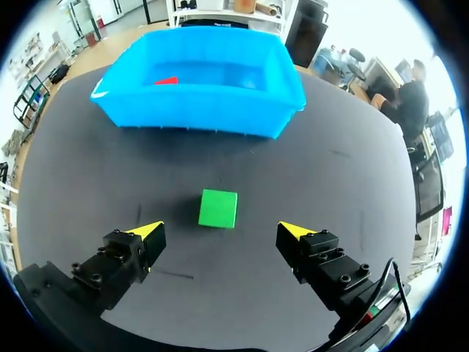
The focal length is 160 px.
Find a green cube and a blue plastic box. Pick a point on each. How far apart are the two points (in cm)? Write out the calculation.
Green cube: at (218, 203), depth ≈ 12.9 cm
Blue plastic box: at (251, 60), depth ≈ 21.5 cm
Difference in the image plane ≈ 22.3 cm
Depth difference = 21.5 - 12.9 = 8.6 cm
Straight-line distance = √(difference in the image plane² + depth difference²) = √(22.3² + 8.6²) = 23.9 cm
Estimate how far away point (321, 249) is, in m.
0.06
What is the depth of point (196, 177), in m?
0.16
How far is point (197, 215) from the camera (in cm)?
15.0
